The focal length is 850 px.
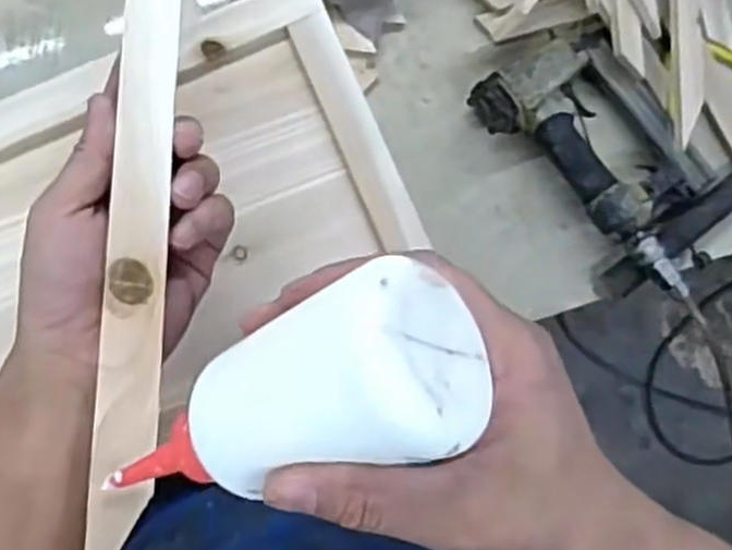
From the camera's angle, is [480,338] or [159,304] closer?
[480,338]

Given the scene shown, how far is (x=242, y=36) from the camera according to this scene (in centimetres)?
52.6

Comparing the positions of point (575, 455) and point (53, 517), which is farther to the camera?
point (53, 517)

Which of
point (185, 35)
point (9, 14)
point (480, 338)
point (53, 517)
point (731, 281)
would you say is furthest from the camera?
point (731, 281)

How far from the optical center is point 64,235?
382mm

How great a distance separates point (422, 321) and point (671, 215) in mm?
570

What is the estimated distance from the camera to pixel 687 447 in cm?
143.3

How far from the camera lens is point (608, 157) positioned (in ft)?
2.55

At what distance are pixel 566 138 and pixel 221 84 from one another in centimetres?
33.4

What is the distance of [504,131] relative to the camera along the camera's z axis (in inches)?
28.83

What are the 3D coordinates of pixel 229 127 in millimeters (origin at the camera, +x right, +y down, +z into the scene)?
(-86, -92, 523)

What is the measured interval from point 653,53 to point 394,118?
244 millimetres

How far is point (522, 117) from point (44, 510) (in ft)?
1.65

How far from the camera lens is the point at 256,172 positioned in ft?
1.70

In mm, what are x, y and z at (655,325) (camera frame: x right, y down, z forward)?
(484, 82, 1458)

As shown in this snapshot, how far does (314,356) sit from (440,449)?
0.04m

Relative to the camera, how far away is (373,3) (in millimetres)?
732

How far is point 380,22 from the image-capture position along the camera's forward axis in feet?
2.44

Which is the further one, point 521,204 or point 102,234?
point 521,204

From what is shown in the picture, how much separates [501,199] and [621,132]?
0.13 m

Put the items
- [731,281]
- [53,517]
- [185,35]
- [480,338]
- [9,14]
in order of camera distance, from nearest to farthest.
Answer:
[480,338]
[53,517]
[185,35]
[9,14]
[731,281]

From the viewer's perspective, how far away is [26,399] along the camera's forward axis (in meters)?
0.37

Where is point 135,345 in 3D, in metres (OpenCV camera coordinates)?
(-0.104, 0.032, 0.380)
